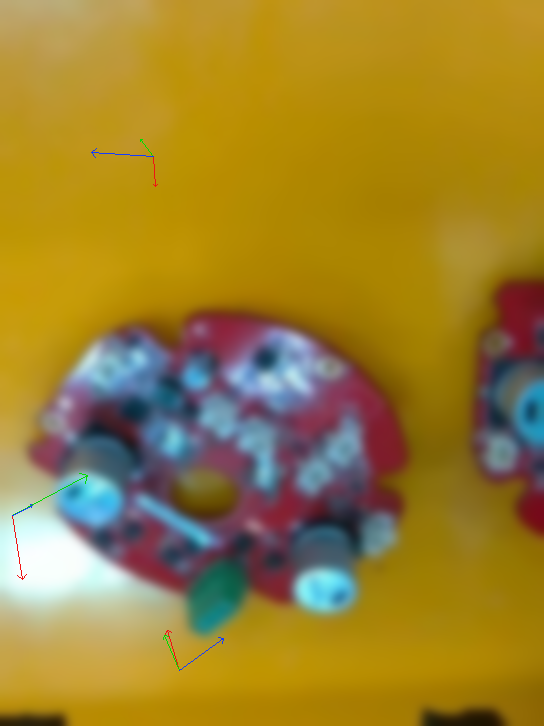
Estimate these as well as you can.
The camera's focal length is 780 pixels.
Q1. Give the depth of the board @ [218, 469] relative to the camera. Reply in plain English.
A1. Looks like 19.9 centimeters.

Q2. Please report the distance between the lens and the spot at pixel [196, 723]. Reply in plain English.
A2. I'd estimate 24.6 centimeters.

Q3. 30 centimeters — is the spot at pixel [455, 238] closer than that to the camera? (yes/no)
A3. Yes.

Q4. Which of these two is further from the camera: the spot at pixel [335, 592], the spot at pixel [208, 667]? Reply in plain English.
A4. I think the spot at pixel [208, 667].

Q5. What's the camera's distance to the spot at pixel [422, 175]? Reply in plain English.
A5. Looks like 17.8 centimeters.

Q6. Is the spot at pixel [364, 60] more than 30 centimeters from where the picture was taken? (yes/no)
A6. No.

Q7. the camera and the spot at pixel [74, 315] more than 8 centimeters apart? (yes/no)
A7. Yes.

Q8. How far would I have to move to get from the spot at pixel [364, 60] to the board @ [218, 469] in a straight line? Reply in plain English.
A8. Looks like 10.3 centimeters.

